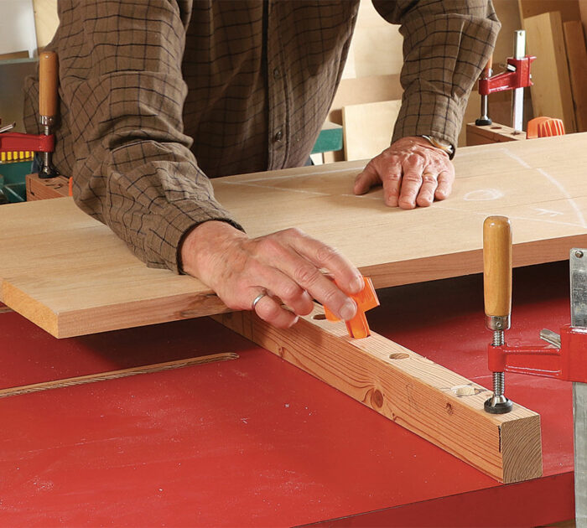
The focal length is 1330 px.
Along the camera's viewing axis, the scrap wood piece at (407, 390) is 4.4 ft out.
The clamp handle at (497, 268) lies at roughly 4.1 ft from the camera.
The longest side of the clamp handle at (497, 268) is approximately 0.3 ft.
From the lens, the red bar clamp at (509, 77) is about 8.1 ft away.
